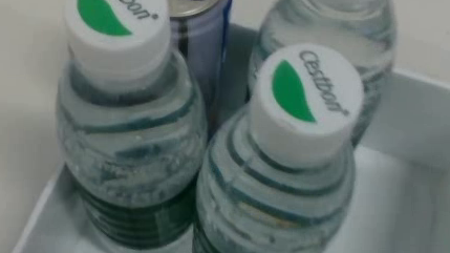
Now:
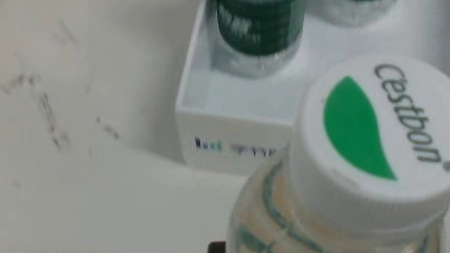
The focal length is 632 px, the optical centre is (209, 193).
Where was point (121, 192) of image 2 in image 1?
out of view
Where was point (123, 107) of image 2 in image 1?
out of view
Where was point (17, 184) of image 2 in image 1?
out of view
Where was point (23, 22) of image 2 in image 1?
out of view
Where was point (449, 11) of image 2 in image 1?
[404, 206]
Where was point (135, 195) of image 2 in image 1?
out of view
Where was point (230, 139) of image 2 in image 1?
out of view
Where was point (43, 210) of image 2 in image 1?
out of view
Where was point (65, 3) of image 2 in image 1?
out of view
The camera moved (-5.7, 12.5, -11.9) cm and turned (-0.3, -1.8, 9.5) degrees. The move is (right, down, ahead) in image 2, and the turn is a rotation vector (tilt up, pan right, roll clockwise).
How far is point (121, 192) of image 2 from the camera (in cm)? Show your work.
Same point in image 1: out of view, so can't triangulate
Depth by eye: about 44.1 cm
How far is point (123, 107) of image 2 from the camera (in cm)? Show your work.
Same point in image 1: out of view, so can't triangulate
Depth by eye: about 46.8 cm
